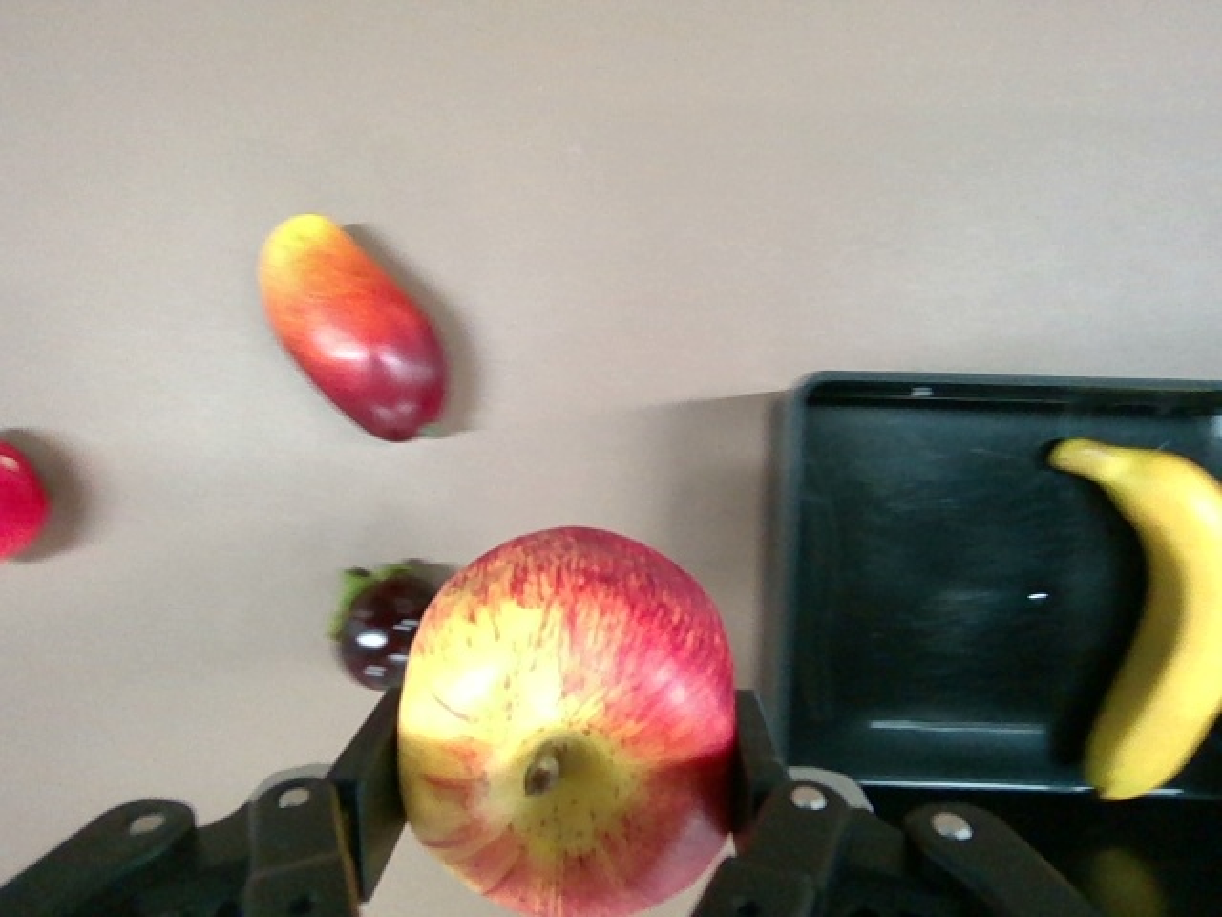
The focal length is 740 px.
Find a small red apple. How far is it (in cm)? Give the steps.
Pixel: (23, 497)
Edges: (24, 455), (24, 549)
Apparent size = 549 - 455 = 94 px
True size ≈ 5.0 cm
Distance from the camera = focal length * true size / apparent size = 740 * 5.0 / 94 = 39.4 cm
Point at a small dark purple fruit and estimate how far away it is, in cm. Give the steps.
Pixel: (384, 602)
Edges: (354, 676), (397, 563)
Apparent size = sqrt((397 - 354)^2 + (676 - 563)^2) = 121 px
True size ≈ 5.9 cm
Distance from the camera = focal length * true size / apparent size = 740 * 5.9 / 121 = 36.1 cm
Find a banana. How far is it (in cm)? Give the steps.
Pixel: (1159, 707)
Edges: (1132, 447), (1170, 779)
Apparent size = sqrt((1170 - 1132)^2 + (779 - 447)^2) = 334 px
True size ≈ 17.2 cm
Distance from the camera = focal length * true size / apparent size = 740 * 17.2 / 334 = 38.1 cm
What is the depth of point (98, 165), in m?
0.392
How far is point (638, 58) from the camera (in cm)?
37.5
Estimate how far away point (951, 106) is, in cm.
37.1
